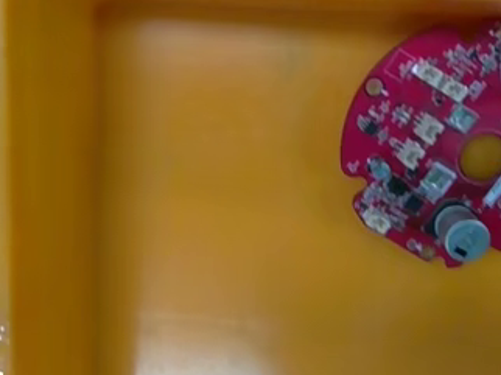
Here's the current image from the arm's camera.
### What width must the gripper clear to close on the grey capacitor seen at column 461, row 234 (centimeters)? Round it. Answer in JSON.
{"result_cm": 2}

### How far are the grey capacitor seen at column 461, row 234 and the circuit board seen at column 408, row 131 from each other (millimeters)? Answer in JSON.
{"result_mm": 41}

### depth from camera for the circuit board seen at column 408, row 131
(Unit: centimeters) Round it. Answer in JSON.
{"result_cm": 22}

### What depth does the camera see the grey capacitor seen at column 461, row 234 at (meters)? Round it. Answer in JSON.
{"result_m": 0.22}

